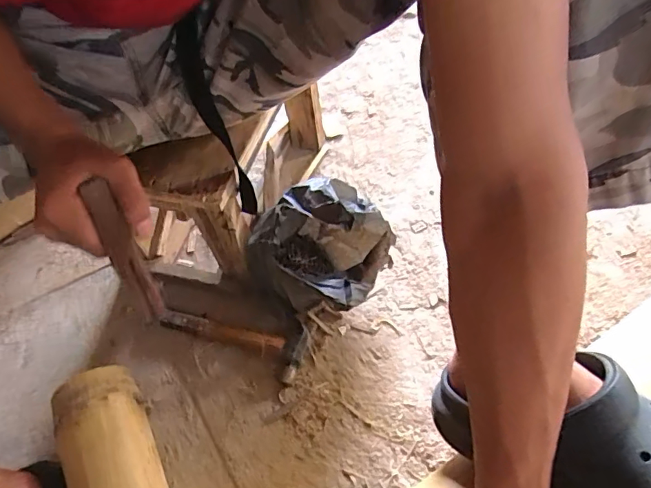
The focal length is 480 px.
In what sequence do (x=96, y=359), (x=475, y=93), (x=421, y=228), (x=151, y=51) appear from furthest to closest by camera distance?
1. (x=421, y=228)
2. (x=96, y=359)
3. (x=151, y=51)
4. (x=475, y=93)

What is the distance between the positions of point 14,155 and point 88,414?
293 millimetres

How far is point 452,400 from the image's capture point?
1.392 ft

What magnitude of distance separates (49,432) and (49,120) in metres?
0.439

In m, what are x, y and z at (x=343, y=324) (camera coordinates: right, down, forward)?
(0.025, 0.112, 0.671)

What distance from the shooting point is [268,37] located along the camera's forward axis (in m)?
0.394

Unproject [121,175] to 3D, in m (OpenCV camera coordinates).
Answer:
(-0.159, -0.054, 0.374)

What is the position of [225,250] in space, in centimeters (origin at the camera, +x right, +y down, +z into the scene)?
(-13.2, 0.8, 63.6)

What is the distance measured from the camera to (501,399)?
11.41 inches

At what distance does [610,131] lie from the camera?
11.25 inches

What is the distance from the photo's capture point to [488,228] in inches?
10.31

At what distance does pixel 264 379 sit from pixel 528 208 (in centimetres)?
47.7

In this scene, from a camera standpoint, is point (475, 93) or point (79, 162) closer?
point (475, 93)

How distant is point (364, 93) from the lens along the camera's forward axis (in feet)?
3.037

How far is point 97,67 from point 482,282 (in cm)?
39.8

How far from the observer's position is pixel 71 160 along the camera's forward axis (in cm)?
36.6

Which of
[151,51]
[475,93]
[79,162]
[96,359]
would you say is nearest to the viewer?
[475,93]

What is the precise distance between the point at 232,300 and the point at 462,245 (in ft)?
1.520

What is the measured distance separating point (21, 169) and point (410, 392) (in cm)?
49.8

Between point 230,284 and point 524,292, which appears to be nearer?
point 524,292

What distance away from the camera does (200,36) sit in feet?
1.406

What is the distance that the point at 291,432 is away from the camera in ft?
1.988

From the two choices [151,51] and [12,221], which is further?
[12,221]
